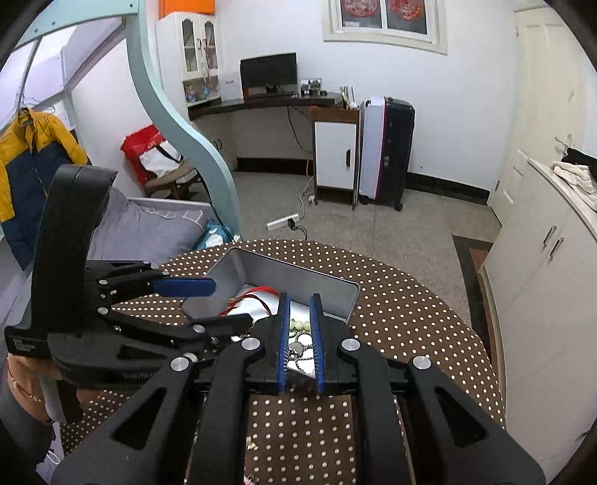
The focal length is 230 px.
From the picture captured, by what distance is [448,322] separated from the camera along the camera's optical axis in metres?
0.217

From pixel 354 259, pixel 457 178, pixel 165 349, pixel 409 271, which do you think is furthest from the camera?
pixel 457 178

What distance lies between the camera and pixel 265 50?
1461mm

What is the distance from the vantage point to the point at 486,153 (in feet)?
4.730

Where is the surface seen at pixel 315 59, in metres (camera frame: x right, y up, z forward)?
(0.146, 1.508, 1.445)

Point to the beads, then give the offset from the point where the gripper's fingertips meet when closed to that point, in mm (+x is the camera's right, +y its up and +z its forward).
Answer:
(299, 327), offset (0, -50, 101)

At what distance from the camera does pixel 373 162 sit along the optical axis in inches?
55.88

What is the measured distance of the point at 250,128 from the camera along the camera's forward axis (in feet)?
6.705

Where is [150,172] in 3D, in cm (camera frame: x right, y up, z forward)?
(-103.8, 50.6, 133.8)

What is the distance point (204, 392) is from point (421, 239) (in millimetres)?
1539

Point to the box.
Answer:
(351, 299)

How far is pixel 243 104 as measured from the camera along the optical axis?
4.776 ft

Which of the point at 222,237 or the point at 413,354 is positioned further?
the point at 222,237

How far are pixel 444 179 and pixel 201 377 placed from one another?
90.53 inches

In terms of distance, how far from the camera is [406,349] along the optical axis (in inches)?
8.03

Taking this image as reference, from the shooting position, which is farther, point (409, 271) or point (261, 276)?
point (409, 271)

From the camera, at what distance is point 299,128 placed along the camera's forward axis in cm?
191.0

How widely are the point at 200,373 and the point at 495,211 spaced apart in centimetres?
237.6

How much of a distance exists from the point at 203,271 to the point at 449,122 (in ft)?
6.851
